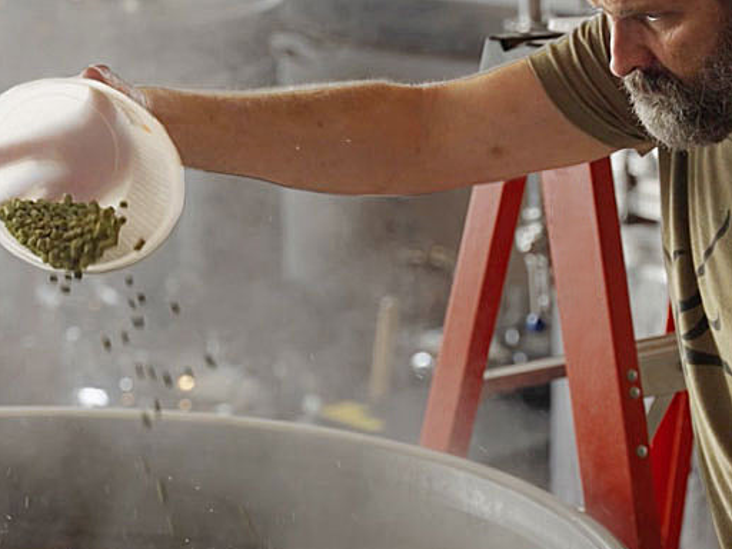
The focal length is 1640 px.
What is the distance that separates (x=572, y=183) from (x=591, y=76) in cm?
16

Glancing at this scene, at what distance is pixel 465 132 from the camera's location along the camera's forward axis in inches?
72.2

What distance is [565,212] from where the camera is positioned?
192 centimetres

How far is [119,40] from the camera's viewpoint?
11.8 feet

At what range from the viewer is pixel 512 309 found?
4.09m

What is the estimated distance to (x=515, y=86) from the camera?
1.82 metres

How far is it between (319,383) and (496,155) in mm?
2557

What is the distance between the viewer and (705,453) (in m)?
1.77

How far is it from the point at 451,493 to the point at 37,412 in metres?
0.56

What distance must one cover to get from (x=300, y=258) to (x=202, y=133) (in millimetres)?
3084

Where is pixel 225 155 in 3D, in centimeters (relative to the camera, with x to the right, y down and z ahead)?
(-15, -13, 178)

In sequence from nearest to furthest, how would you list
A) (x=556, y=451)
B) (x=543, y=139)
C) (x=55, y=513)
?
(x=543, y=139), (x=55, y=513), (x=556, y=451)

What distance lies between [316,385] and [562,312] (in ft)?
8.06

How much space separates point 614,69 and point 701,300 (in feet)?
1.01

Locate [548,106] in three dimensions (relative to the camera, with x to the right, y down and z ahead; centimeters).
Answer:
(20, -19, 180)

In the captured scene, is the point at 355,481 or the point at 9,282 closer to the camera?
the point at 355,481

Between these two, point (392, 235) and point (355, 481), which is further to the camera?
point (392, 235)

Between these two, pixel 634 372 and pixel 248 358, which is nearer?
pixel 634 372

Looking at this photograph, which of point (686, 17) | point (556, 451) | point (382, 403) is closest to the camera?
point (686, 17)

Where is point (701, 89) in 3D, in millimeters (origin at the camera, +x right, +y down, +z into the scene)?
(312, -173, 1515)

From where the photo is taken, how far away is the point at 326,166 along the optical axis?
1831 millimetres

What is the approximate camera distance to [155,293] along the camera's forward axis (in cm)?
411

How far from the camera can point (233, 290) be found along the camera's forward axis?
446 cm
